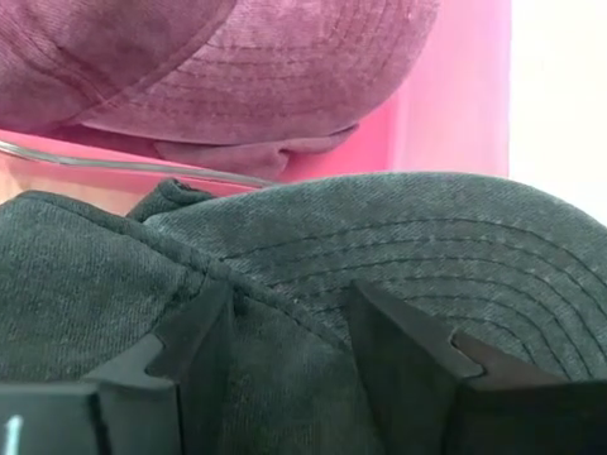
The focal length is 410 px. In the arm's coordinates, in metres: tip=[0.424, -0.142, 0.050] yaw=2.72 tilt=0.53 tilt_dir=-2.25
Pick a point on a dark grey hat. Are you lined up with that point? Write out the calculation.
Dark grey hat: pixel (100, 264)
Spot straight below the gripper: (293, 302)
Offset right in the image ≈ -0.048 m
Offset up in the image ≈ 0.009 m
Image right, in the arm's axes = (cos(yaw), sin(yaw)) = (cos(2.72), sin(2.72)) = (-0.912, 0.409)
Image up, in the arm's axes = (-sin(yaw), cos(yaw)) = (-0.409, -0.912)
Move = offset right × image right + offset up × image up = -0.048 × (-0.912, 0.409) + 0.009 × (-0.409, -0.912) = (0.040, -0.028) m
Target = tip + move = (0.424, -0.142) + (0.040, -0.028) = (0.464, -0.170) m
Distance to move = √(0.040² + (-0.028)²) = 0.049 m
Lined up (within 0.02 m)? 0.049 ≥ 0.02, so no
